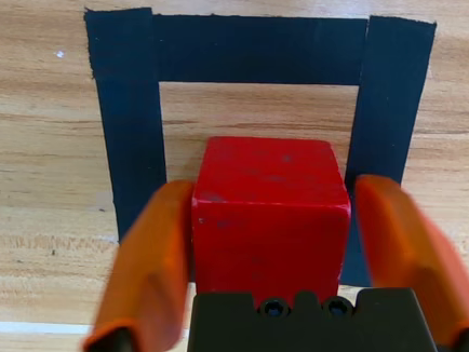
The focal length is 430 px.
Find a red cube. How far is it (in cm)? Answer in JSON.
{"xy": [271, 210], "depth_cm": 10.4}
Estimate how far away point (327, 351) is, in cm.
6.7
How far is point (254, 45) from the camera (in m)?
0.127
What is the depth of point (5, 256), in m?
0.167
